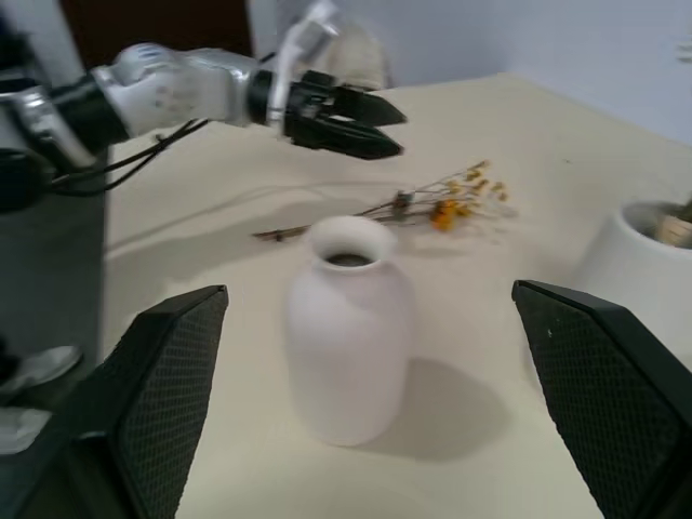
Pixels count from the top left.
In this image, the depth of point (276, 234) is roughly forty-four centimetres.
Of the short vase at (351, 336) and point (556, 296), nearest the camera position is point (556, 296).
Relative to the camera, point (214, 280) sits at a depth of thirty-nine centimetres.
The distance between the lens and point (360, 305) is twenty-one centimetres.
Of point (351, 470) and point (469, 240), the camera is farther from point (469, 240).
